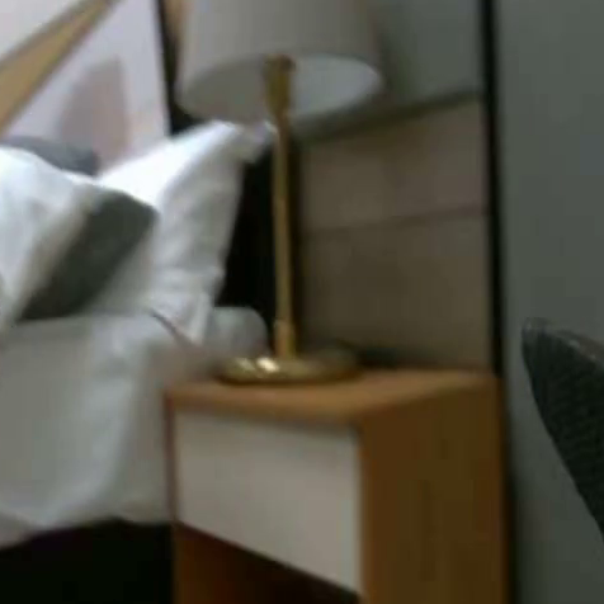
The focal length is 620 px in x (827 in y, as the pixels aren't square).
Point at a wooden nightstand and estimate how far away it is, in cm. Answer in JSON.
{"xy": [339, 508], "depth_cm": 69.1}
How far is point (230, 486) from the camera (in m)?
0.836
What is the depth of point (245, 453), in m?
0.806
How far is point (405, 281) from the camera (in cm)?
97.9
